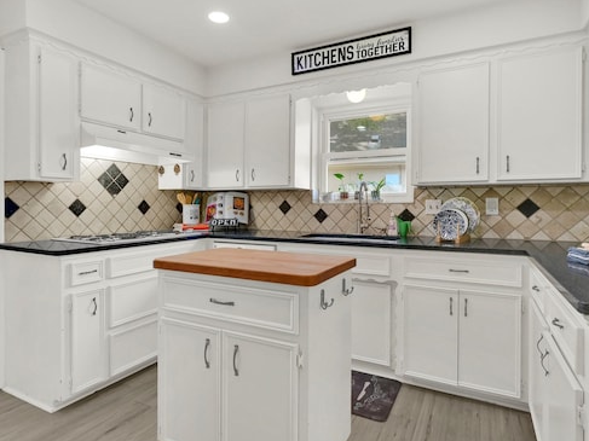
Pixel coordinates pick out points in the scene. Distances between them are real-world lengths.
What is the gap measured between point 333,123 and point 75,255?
2.48 meters

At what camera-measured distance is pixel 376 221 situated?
3.16 m

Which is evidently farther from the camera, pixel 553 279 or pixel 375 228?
pixel 375 228

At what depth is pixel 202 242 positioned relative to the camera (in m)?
3.17

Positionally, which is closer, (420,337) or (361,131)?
(420,337)

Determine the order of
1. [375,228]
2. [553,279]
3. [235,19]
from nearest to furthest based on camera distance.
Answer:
1. [553,279]
2. [235,19]
3. [375,228]

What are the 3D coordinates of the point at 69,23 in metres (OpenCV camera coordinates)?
(-1.51, -1.32, 2.37)

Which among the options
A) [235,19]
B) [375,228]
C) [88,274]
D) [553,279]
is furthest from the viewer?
[375,228]

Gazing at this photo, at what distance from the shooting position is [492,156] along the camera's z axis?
8.17ft

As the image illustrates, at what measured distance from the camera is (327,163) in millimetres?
3557

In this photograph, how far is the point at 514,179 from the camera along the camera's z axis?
244 cm

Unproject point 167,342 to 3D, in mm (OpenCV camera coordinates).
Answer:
(-566, 542, 1634)

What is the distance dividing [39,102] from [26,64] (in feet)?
0.76

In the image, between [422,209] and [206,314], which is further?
[422,209]

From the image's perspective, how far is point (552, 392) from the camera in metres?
1.44

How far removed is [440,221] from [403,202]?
51 cm

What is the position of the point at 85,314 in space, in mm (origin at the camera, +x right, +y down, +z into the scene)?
(-1274, 571, 2220)

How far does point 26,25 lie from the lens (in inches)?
84.4

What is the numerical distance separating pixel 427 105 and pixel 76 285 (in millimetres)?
2644

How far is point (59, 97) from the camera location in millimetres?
2369

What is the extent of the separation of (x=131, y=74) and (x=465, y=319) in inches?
119

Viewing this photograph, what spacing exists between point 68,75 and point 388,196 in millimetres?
2616

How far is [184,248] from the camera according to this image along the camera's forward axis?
2.99 m
